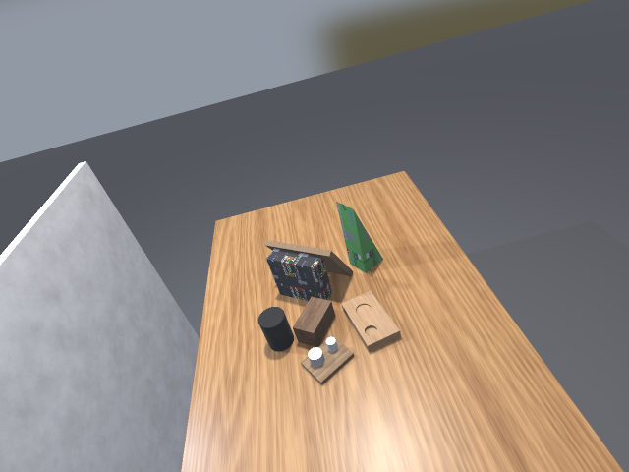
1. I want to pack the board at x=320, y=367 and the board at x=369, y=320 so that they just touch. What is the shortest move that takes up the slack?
2.6cm
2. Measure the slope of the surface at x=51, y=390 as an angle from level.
90 degrees
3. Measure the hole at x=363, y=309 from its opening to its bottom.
0.3cm
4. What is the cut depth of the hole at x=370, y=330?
0.7cm
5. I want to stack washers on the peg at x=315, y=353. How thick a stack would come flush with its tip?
2.0cm
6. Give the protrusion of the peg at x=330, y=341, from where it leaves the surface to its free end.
2.0cm
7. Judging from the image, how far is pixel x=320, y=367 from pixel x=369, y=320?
12.4cm
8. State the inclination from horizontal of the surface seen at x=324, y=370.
3 degrees
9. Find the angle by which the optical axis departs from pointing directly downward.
54 degrees
